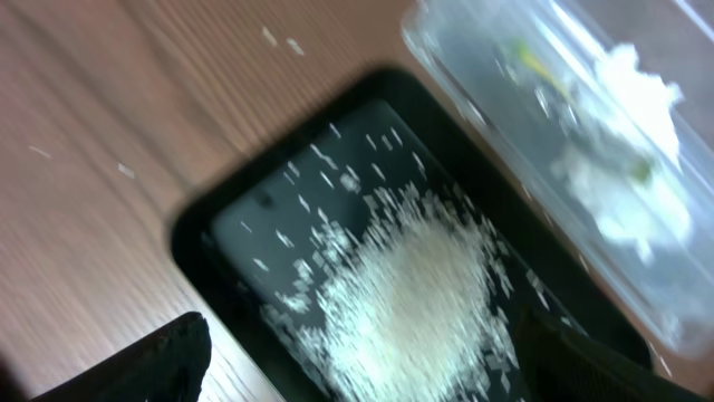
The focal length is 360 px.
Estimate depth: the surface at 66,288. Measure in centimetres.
23.4 centimetres
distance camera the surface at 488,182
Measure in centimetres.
27.3 centimetres
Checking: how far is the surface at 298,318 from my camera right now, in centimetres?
24.3 centimetres
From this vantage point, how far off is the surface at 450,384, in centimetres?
24.6 centimetres
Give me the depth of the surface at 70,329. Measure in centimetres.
23.0 centimetres
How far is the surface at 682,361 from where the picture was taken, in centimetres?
26.8 centimetres
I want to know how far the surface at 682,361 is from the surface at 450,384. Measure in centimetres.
18.0 centimetres
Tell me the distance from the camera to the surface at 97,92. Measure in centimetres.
25.9 centimetres
